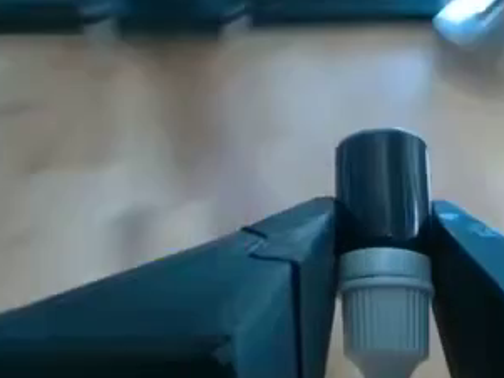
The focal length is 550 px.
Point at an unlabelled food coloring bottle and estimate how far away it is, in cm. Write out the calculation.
Location: (382, 219)
Opposite edges: (341, 272), (431, 270)
Apparent size = √((431 - 341)² + (272 - 270)²) = 90 px
Real size ≈ 1.6 cm
Depth = focal length · real size / apparent size = 550 · 1.6 / 90 = 9.8 cm
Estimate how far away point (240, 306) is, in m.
0.06
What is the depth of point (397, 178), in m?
0.10
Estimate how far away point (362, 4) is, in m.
0.53
